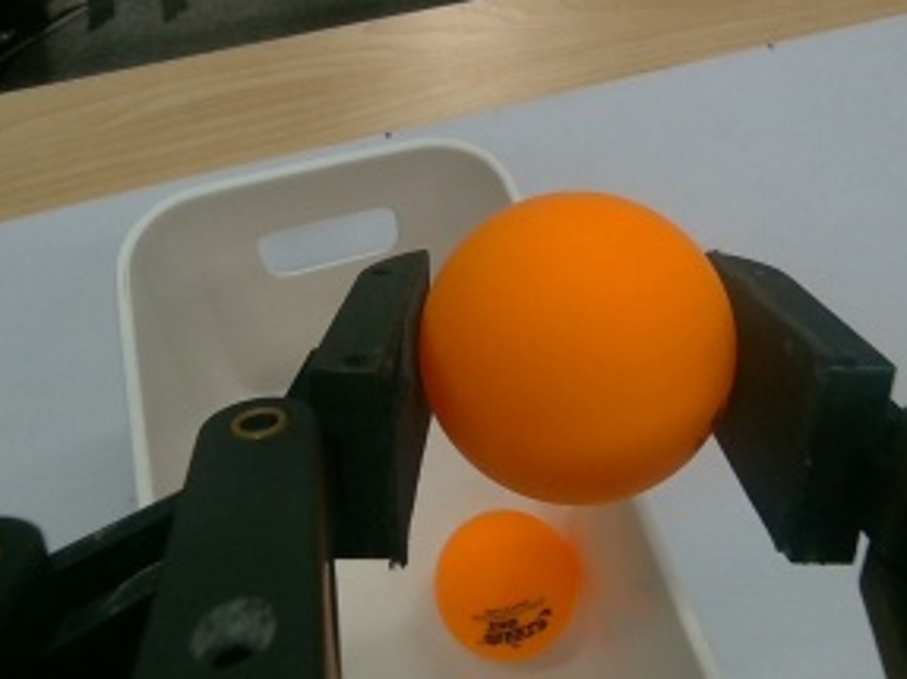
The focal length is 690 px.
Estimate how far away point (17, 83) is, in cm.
129.9
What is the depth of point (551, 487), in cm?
8.8
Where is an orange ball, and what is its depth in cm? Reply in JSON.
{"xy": [576, 348], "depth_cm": 8.3}
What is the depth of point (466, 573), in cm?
19.4
